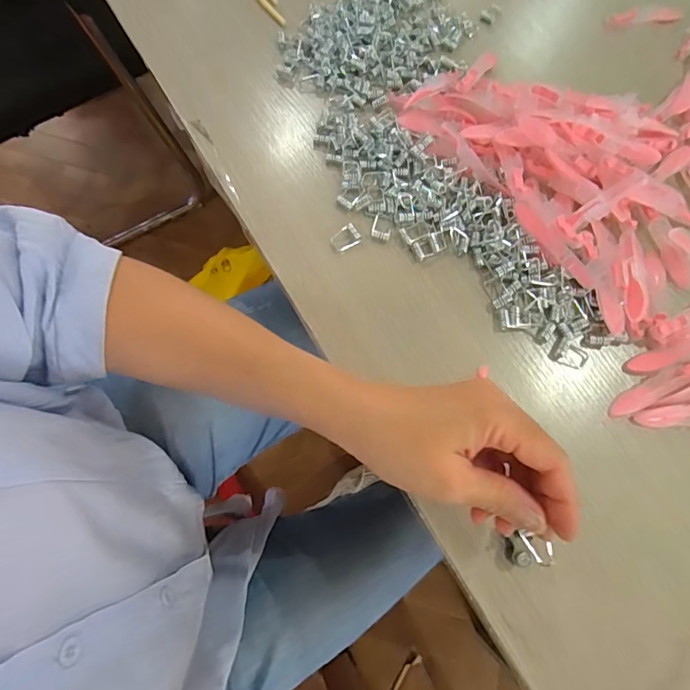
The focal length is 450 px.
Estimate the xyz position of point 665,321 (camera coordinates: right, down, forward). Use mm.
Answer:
(225, -17, 318)

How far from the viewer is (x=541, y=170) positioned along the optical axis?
354mm

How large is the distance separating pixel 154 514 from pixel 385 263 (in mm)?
231

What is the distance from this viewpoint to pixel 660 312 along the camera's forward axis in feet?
1.057

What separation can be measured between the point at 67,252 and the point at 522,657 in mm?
344

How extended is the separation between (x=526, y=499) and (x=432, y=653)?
853 mm

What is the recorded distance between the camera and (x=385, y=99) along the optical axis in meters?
0.369

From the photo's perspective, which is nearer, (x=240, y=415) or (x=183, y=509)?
(x=183, y=509)

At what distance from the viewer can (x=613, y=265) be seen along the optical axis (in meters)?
0.322

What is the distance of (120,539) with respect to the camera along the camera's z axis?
0.257 m

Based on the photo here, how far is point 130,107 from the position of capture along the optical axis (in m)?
1.134

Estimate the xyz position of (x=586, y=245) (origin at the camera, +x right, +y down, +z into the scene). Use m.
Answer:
(0.177, -0.073, 0.327)

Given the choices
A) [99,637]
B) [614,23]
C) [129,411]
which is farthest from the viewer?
[614,23]

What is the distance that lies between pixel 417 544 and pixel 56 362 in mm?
414

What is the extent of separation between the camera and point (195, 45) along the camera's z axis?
0.417 metres

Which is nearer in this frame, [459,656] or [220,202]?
[459,656]

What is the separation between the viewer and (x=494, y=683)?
35.31 inches

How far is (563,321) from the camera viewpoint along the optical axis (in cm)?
32.0

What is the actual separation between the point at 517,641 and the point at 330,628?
240 millimetres

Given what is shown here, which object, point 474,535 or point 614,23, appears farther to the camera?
point 614,23

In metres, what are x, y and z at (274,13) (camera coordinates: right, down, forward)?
(-0.066, -0.306, 0.398)

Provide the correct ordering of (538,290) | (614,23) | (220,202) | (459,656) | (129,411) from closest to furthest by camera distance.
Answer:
(538,290) → (129,411) → (614,23) → (459,656) → (220,202)

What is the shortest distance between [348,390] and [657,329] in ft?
0.759
